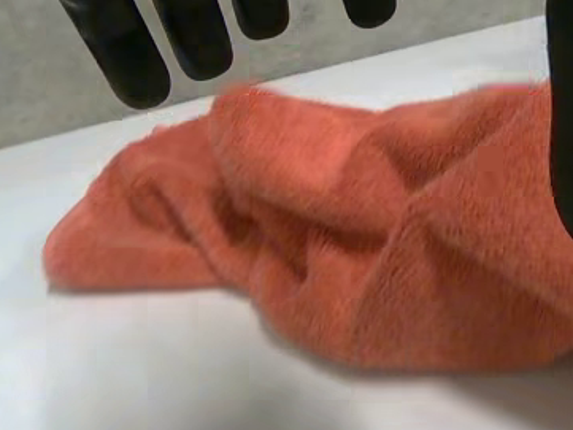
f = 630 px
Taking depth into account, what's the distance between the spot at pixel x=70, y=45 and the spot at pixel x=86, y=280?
419 millimetres
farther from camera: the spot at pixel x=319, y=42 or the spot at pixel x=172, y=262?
the spot at pixel x=319, y=42
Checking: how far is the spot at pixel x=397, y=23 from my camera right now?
814 millimetres
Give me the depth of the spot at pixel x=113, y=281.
342 millimetres
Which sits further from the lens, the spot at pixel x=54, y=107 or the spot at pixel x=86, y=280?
the spot at pixel x=54, y=107
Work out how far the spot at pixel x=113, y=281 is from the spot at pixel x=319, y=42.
527 millimetres
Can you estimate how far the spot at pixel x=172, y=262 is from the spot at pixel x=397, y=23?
594 millimetres
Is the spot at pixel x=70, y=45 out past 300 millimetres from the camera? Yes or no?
yes
